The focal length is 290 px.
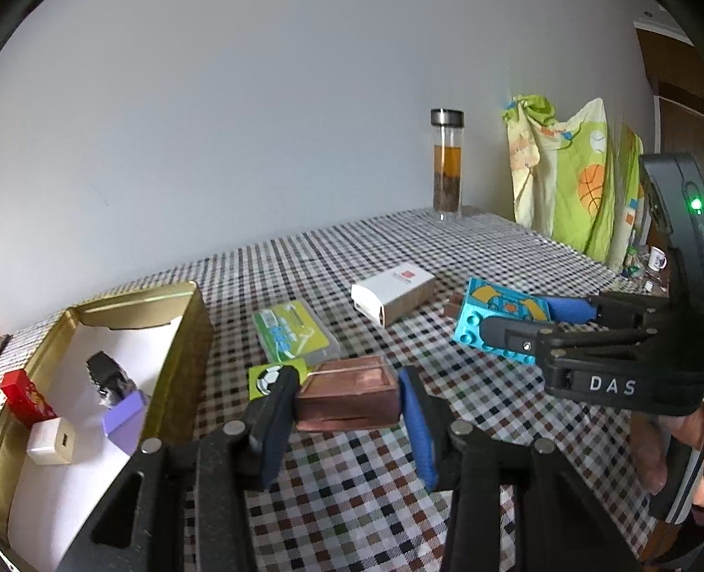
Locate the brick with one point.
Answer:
(475,310)

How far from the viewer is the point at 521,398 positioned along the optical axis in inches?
6.64

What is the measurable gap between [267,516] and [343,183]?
18.61 inches

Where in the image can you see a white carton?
(394,294)

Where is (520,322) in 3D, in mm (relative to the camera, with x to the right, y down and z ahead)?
(90, 18, 134)

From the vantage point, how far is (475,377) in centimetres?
19.2

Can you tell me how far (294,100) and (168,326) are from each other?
36.9cm

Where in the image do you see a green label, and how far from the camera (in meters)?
(296,334), 0.207 meters

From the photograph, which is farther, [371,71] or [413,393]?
[371,71]

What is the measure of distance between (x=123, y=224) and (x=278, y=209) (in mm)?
264

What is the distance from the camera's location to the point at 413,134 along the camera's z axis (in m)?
0.483

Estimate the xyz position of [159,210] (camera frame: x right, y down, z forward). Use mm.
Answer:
(-296, -122, 361)

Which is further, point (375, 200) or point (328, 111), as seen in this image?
point (375, 200)

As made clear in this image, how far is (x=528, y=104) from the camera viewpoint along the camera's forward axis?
1.717ft

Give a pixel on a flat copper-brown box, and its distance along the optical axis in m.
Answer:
(352, 404), 0.102 m

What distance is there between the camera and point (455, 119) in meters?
0.421

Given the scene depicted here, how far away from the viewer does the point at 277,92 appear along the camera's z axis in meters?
0.358

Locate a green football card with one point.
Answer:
(271, 376)

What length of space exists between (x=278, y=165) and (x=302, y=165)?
3.9cm

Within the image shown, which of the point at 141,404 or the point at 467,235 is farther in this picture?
the point at 467,235

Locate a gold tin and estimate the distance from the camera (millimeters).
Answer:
(183, 355), 172 millimeters

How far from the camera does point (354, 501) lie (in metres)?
0.120

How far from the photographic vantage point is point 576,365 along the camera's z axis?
8.2 cm
